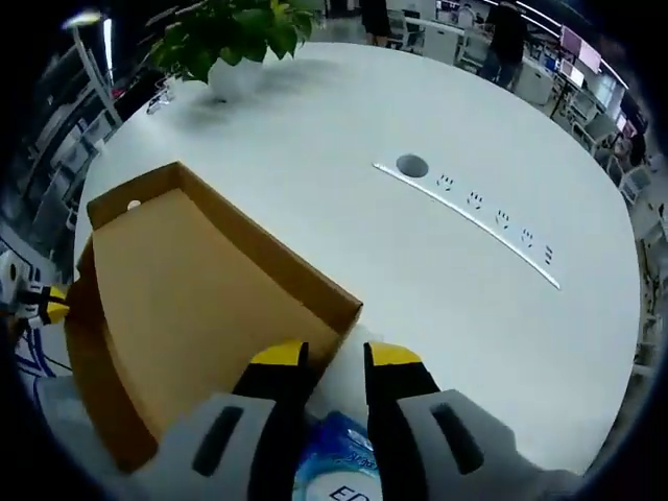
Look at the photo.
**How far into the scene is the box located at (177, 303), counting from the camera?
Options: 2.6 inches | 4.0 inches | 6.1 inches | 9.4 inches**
6.1 inches

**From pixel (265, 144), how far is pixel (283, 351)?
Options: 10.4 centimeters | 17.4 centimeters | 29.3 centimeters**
29.3 centimeters

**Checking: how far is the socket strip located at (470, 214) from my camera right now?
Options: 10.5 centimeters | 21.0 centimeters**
21.0 centimeters

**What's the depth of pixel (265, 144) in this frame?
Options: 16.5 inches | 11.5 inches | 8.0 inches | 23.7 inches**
11.5 inches

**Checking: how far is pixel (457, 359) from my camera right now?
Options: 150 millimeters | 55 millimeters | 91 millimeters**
150 millimeters

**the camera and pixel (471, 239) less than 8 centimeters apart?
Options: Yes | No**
No

